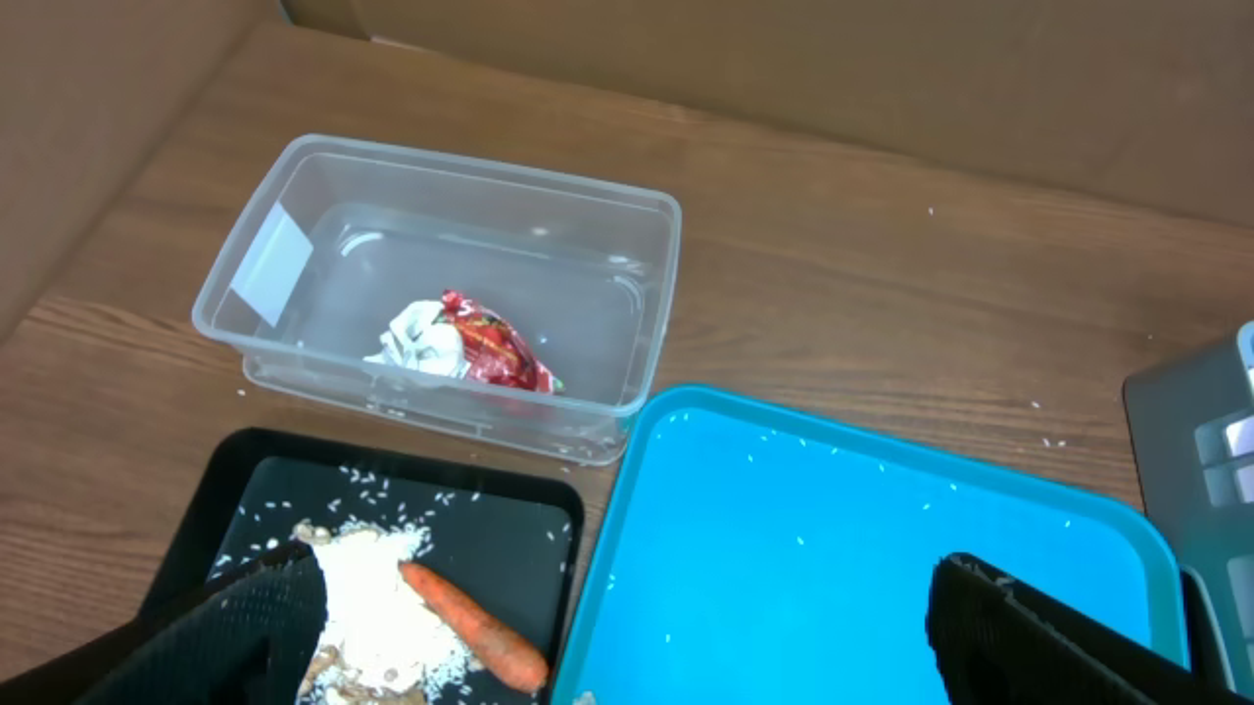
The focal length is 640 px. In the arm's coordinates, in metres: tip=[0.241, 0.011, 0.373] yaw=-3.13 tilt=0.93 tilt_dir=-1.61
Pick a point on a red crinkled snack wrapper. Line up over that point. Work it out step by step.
Red crinkled snack wrapper: pixel (502, 363)
Spot straight below the gripper: (589, 656)
Error right in the image ≈ -0.076 m
Error up in the image ≈ 0.209 m
Image right, in the arm's axes = (cos(yaw), sin(yaw)) = (cos(-3.13), sin(-3.13)) = (-1.000, -0.012)
Image up, in the arm's axes = (-sin(yaw), cos(yaw)) = (0.012, -1.000)
Move = error right · image right + error up · image up = -0.076 · (-1.000, -0.012) + 0.209 · (0.012, -1.000) = (0.079, -0.208) m
Target = tip + move = (0.241, 0.011) + (0.079, -0.208) = (0.320, -0.197) m
Length of the move = √(0.079² + (-0.208)²) = 0.222 m
Already lined up (within 0.02 m)? 0.222 ≥ 0.02, so no
